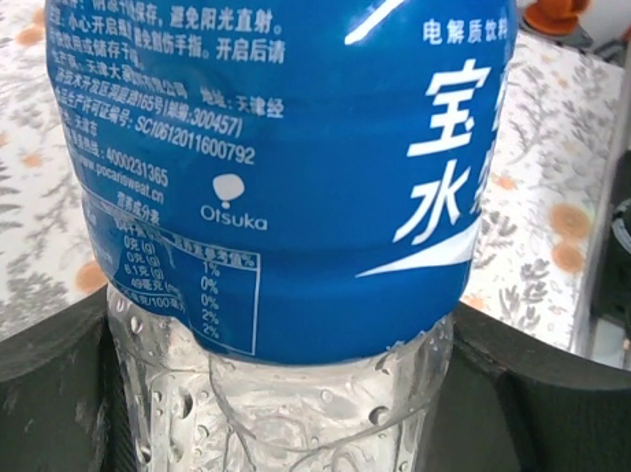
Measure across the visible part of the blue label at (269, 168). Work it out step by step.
Physical span ≈ 5.6 cm
Opposite edges: (72, 155), (483, 183)
Span in the image = √((483 - 72)² + (183 - 155)²) = 412 px
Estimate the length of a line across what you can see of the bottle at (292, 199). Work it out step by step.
Physical span ≈ 5.4 cm
Opposite edges: (84, 199), (479, 199)
Span in the image = 479 - 84 = 395 px
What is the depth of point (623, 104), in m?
0.590
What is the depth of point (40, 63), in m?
0.587
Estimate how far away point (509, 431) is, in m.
0.069
